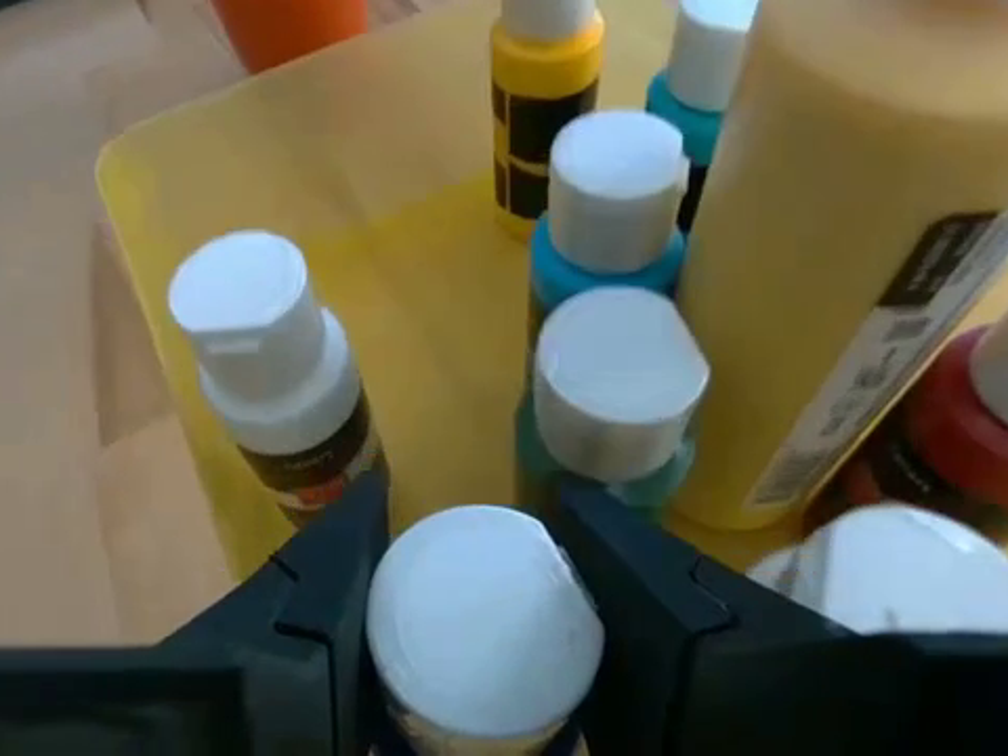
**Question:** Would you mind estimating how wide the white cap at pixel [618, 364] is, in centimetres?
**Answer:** 2.6 cm

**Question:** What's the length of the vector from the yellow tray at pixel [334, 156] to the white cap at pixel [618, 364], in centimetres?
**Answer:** 17.6 cm

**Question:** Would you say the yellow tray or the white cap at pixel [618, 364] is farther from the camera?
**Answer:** the yellow tray

